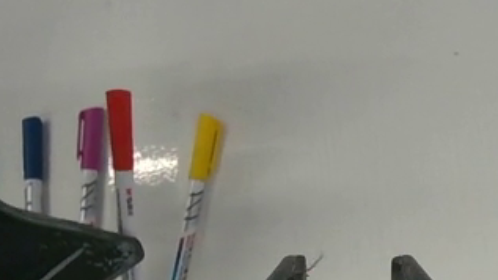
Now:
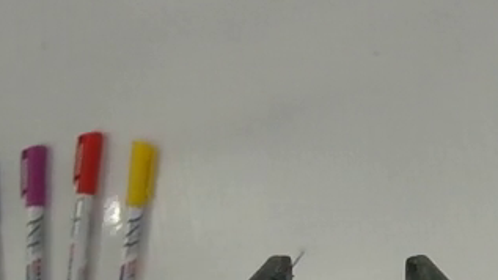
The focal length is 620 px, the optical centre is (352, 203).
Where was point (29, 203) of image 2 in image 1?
[84, 166]
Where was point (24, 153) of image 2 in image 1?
[81, 114]
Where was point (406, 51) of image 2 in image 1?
[487, 53]
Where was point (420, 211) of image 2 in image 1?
[490, 213]
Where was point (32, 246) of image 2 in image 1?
[85, 209]
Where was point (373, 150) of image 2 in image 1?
[447, 148]
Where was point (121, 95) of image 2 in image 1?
[188, 65]
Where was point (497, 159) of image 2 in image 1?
out of view
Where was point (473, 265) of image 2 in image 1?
out of view
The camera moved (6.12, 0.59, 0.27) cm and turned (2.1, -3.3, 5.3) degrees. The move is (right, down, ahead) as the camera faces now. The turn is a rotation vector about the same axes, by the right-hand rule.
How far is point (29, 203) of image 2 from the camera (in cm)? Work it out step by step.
In image 1: (84, 166)
Lens distortion: small
Without the rotation = (84, 166) rotated by (-2.1, 3.3, -5.3) degrees = (124, 212)
Shift in x = 124 − 29 = 95 px
Pixels from centre = 124 − 352 = -228 px
Depth = (focal length × move right − pixels from centre × move ahead) / shift = (620 × 6.12 − (-228) × 0.27) / 95 = (3794.4 − (-61.56)) / 95 = 3855.96 / 95 = 40.6 cm
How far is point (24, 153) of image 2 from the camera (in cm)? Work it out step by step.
In image 1: (81, 114)
Lens distortion: small
Without the rotation = (81, 114) rotated by (-2.1, 3.3, -5.3) degrees = (118, 162)
Shift in x = 118 − 24 = 94 px
Pixels from centre = 118 − 352 = -234 px
Depth = (focal length × move right − pixels from centre × move ahead) / shift = (620 × 6.12 − (-234) × 0.27) / 94 = (3794.4 − (-63.18)) / 94 = 3857.58 / 94 = 41.0 cm
